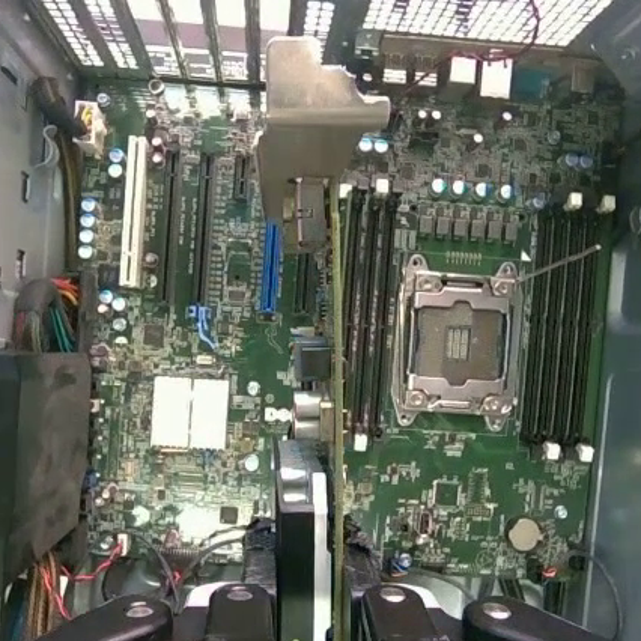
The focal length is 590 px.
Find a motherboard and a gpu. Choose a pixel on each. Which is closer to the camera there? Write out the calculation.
Motherboard: at (459, 497), depth ≈ 36.3 cm
Gpu: at (309, 595), depth ≈ 12.9 cm
Compare the depths: 12.9 < 36.3
Closer: gpu
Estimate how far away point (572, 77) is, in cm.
33.3
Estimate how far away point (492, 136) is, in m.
0.355
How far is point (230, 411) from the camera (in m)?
0.356
